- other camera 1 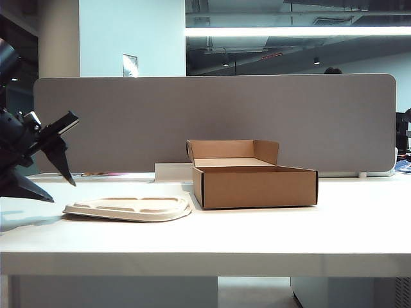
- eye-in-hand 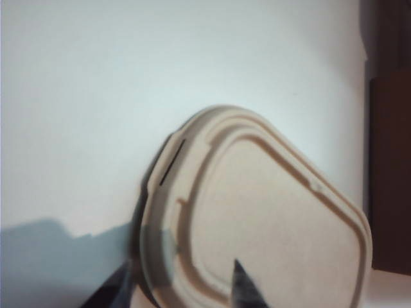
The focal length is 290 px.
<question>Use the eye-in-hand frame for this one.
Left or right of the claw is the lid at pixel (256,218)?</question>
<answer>Right.</answer>
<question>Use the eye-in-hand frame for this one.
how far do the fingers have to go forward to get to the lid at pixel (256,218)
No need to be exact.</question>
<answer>About 6 cm.</answer>
